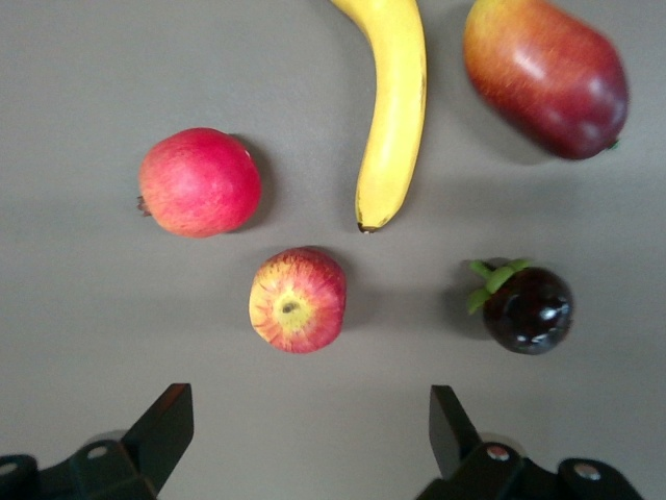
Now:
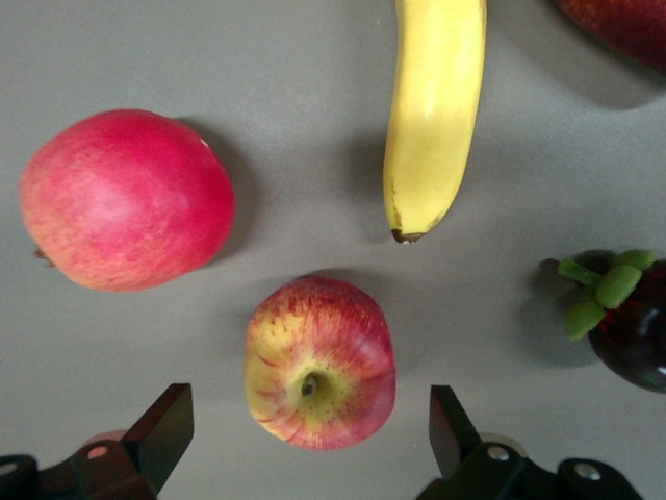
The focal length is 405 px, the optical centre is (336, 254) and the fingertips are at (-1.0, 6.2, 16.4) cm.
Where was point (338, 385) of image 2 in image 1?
[305, 310]
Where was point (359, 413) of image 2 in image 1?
[315, 329]
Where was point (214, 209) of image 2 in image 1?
[248, 194]
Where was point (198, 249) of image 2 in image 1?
[234, 216]
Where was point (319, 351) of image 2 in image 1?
[296, 287]
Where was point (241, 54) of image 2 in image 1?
[279, 99]
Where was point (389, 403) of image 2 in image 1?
[335, 327]
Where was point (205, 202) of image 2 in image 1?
[242, 189]
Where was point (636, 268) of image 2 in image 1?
[512, 269]
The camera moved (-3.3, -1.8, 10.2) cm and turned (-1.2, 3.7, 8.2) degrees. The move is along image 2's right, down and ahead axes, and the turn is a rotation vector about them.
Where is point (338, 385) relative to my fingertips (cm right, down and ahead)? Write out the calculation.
In image 1: (305, 310)
Lens distortion: small
Without the rotation = (305, 310) rotated by (1.2, -3.7, -8.2) degrees = (286, 307)
Disparity in y = 307 − 385 = -78 px
Pixels from centre = 307 − 254 = 53 px
Depth = (focal length × move down − pixels from centre × move ahead) / disparity = (405 × (-1.8) − 53 × 10.2) / (-78) = (-729 − 540.6) / (-78) = -1269.6 / (-78) = 16.3 cm
Right of the camera = (x − centre x) × depth / focal length = (338 − 336) × 16.3 / 405 = 0.1 cm
Down from the camera = (y − centre y) × depth / focal length = (385 − 254) × 16.3 / 405 = 5.3 cm
From the fingertips = (right, down, depth) − fingertips = (0.1, 5.3, 16.3) − (-1.0, 6.2, 16.4) = (1.1, -0.9, -0.1) cm
If I closed now, would that point be between the fingertips? yes
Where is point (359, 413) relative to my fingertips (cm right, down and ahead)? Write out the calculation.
In image 1: (315, 329)
Lens distortion: small
Without the rotation = (315, 329) rotated by (1.2, -3.7, -8.2) degrees = (299, 325)
Disparity in y = 325 − 413 = -88 px
Pixels from centre = 325 − 254 = 71 px
Depth = (focal length × move down − pixels from centre × move ahead) / disparity = (405 × (-1.8) − 71 × 10.2) / (-88) = (-729 − 724.2) / (-88) = -1453.2 / (-88) = 16.5 cm
Right of the camera = (x − centre x) × depth / focal length = (359 − 336) × 16.5 / 405 = 0.9 cm
Down from the camera = (y − centre y) × depth / focal length = (413 − 254) × 16.5 / 405 = 6.5 cm
From the fingertips = (right, down, depth) − fingertips = (0.9, 6.5, 16.5) − (-1.0, 6.2, 16.4) = (1.9, 0.3, 0.1) cm
If I closed now, would that point be between the fingertips? yes
